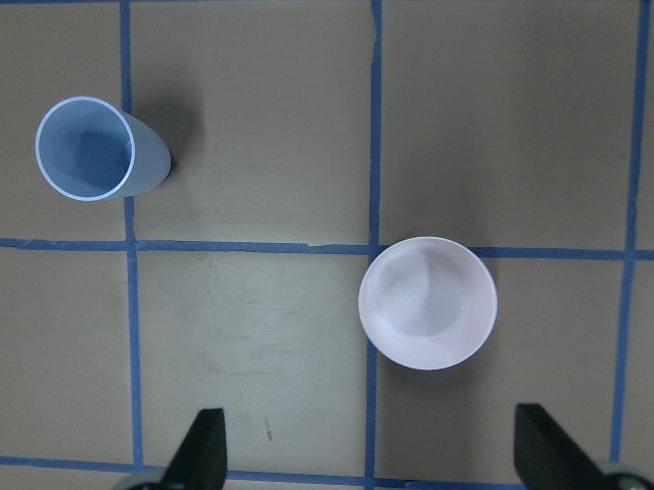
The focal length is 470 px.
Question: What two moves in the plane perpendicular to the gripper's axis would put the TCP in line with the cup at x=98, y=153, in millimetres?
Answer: 228 mm to the left / 112 mm up

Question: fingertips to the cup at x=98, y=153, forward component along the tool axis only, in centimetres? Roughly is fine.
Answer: 29 cm

